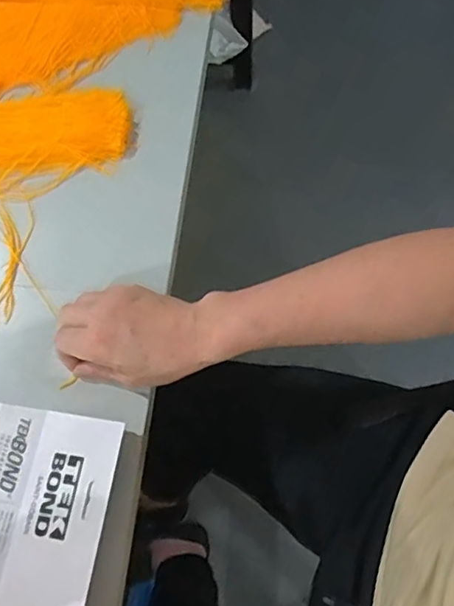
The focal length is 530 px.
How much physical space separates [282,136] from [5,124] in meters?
1.034

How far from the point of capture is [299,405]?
0.588 meters

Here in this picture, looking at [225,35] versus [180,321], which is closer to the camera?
[180,321]

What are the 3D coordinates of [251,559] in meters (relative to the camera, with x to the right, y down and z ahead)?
(0.051, 0.511, 1.112)

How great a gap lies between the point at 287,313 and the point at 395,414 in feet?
0.585

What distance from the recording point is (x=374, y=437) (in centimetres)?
52.3

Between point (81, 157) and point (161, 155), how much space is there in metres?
0.084

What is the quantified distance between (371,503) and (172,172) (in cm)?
38.7

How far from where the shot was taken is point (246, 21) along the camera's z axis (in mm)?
1205

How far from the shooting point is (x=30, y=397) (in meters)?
0.472

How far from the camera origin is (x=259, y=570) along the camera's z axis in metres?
1.107

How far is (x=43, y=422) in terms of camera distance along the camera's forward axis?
1.446 feet

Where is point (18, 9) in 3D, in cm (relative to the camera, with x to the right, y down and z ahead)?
(-23.0, -32.3, 57.4)

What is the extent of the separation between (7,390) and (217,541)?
78.6 centimetres

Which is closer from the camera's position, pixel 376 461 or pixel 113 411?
pixel 113 411

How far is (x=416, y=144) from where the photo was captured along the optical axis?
131.1 cm

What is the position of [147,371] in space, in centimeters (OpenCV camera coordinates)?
(-6.3, 5.4, 43.1)

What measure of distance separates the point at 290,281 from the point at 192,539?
0.765 meters

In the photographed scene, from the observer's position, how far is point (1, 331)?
0.491 meters

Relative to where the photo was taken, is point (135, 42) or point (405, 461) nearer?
point (405, 461)

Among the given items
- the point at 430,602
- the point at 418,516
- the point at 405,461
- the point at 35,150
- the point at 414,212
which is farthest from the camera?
the point at 414,212

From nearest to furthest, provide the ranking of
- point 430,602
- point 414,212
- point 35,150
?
point 430,602, point 35,150, point 414,212

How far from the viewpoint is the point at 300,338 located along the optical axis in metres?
0.414
